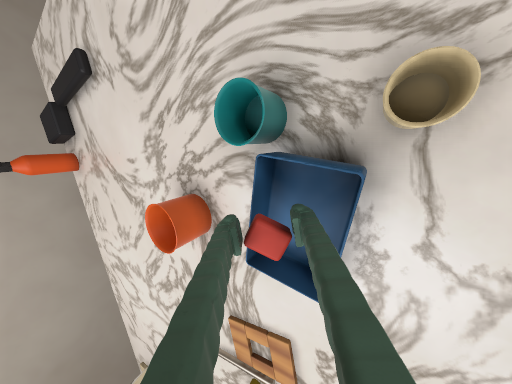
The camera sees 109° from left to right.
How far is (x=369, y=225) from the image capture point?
24.6 cm

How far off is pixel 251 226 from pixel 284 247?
0.046 m

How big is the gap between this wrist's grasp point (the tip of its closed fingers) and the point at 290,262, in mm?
122

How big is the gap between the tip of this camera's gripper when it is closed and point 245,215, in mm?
132

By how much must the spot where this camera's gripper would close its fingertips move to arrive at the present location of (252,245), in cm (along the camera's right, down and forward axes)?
(-1.6, 2.1, -1.1)

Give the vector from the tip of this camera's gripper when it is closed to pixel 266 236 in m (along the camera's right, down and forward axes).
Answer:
(0.000, 0.010, -0.014)

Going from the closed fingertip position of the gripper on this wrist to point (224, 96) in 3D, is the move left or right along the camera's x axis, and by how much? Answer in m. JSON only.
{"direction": "left", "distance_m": 0.054}

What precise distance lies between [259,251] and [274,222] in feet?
0.128

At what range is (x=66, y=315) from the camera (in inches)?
44.54

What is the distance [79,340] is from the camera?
117.2 centimetres

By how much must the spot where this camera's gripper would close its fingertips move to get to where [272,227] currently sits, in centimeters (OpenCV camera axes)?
(0.7, -0.1, -1.5)

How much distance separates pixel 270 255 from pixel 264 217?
0.045 metres

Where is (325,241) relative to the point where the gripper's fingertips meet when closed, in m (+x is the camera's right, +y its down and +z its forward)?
(0.038, -0.006, -0.094)

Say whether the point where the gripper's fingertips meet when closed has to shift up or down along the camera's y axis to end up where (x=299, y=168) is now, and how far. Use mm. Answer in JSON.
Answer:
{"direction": "up", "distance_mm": 77}

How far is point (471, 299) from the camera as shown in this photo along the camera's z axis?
208 mm

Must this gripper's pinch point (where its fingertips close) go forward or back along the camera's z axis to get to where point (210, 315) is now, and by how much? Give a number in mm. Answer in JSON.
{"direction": "back", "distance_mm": 140}

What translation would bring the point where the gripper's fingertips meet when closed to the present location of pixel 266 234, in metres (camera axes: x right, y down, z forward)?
(0.000, 0.007, -0.014)

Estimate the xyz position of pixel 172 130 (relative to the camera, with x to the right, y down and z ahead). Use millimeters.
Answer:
(-187, -138, 414)

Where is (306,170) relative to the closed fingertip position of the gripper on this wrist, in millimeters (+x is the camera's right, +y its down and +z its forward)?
(61, -74, 40)

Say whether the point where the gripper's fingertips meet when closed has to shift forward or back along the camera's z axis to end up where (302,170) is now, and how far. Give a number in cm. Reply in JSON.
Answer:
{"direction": "forward", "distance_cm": 4.3}
